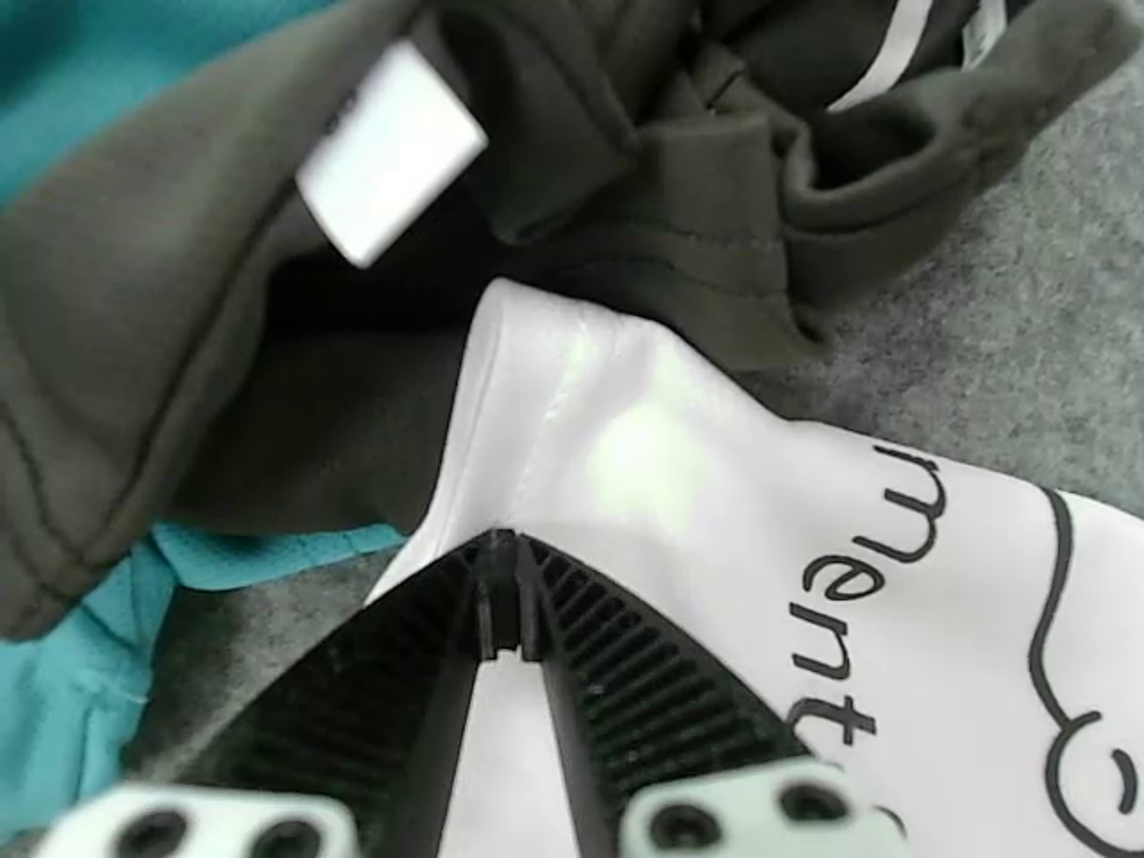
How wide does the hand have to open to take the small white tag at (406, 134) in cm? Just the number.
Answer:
1.6
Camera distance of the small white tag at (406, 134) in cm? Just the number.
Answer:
7.0
